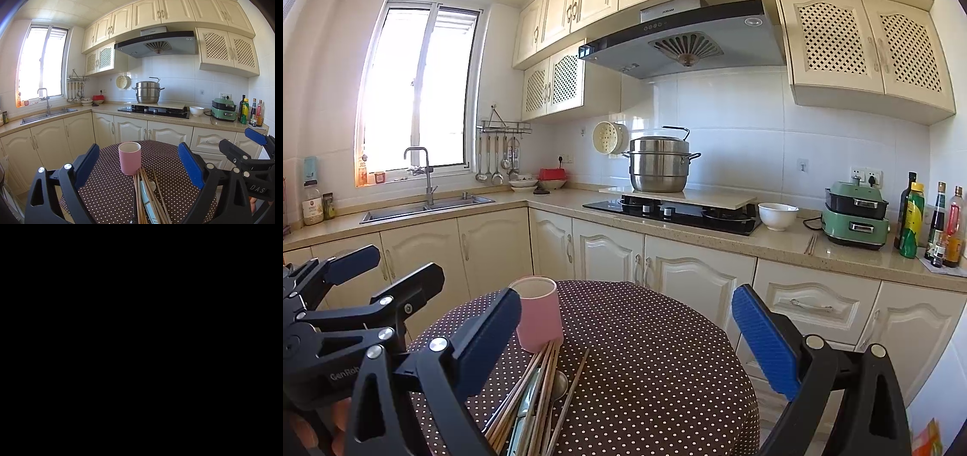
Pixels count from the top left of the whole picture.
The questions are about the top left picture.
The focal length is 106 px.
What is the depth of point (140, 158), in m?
0.37
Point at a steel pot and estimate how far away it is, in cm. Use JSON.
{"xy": [148, 92], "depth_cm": 113.8}
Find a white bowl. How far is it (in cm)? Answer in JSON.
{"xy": [196, 110], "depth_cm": 87.9}
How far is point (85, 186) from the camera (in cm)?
27.5
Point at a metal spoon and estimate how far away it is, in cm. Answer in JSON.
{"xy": [152, 185], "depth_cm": 29.5}
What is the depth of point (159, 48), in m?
1.06
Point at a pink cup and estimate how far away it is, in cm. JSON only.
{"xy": [129, 159], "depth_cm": 34.4}
